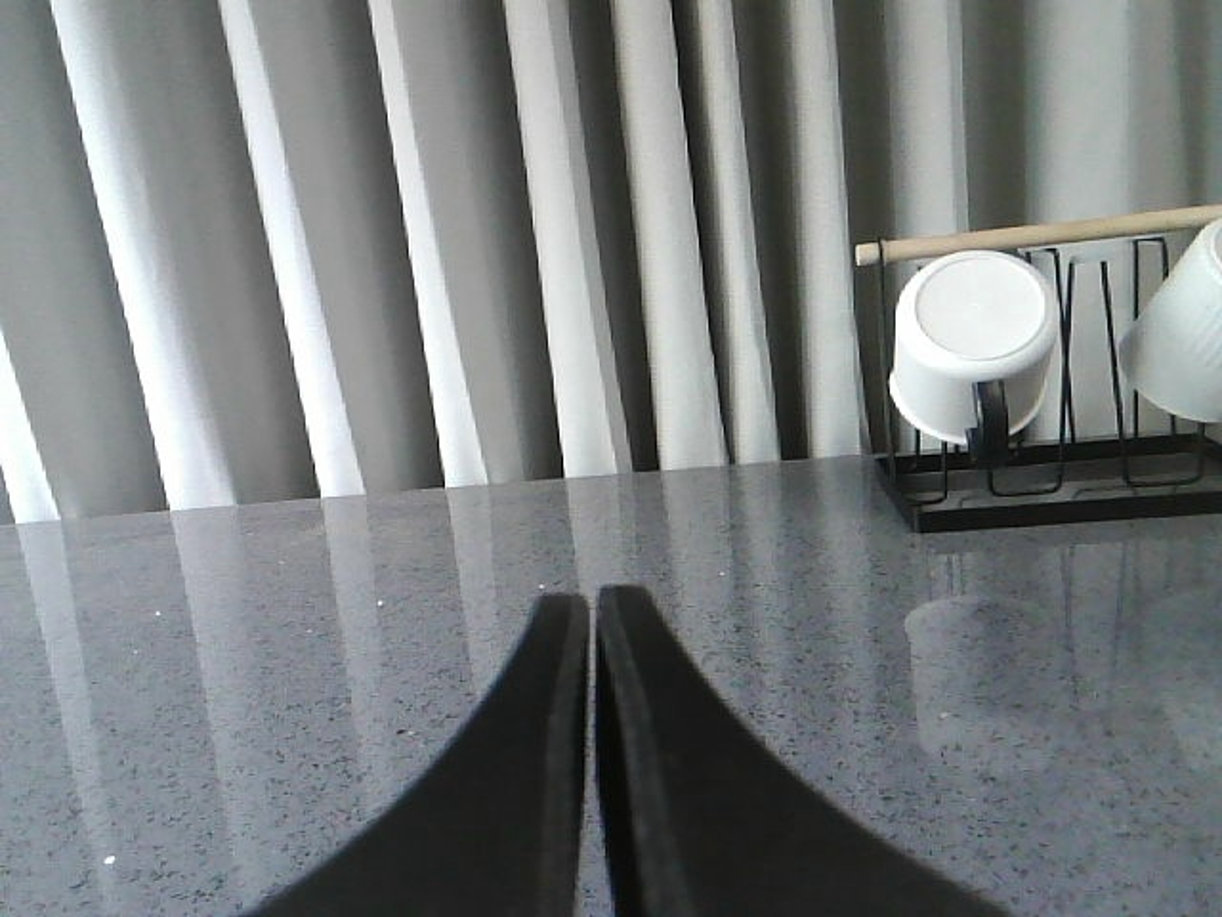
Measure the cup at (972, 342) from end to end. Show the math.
True size ≈ 11.8 cm
Edge pixels: (950, 442), (992, 253)
Size in pixels = √((992 - 950)² + (442 - 253)²) = 194 px
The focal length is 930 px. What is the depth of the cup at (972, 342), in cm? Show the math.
Distance = focal length × true size / size in pixels = 930 × 11.8 / 194 = 56.6 cm
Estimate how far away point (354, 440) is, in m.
0.83
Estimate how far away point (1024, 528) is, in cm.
58.4
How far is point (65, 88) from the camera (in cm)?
82.5
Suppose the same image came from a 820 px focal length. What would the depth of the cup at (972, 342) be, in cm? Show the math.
Distance = focal length × true size / size in pixels = 820 × 11.8 / 194 = 49.9 cm
